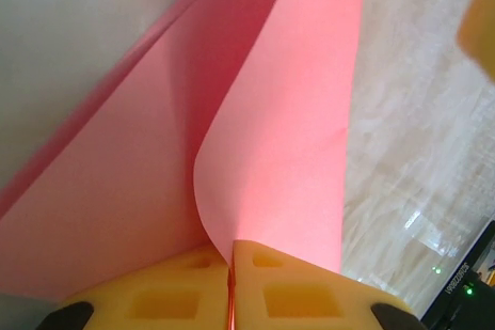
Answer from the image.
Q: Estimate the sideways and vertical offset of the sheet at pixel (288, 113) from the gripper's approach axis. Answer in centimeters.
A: You'd move 1.1 centimeters right and 3.4 centimeters up.
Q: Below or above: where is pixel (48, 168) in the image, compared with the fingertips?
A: Pixel (48, 168) appears above the fingertips in the image.
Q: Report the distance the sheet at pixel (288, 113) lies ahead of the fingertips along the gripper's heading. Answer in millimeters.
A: Around 6 millimeters forward.
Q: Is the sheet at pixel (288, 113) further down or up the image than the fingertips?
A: In the image, the sheet at pixel (288, 113) appears further up.
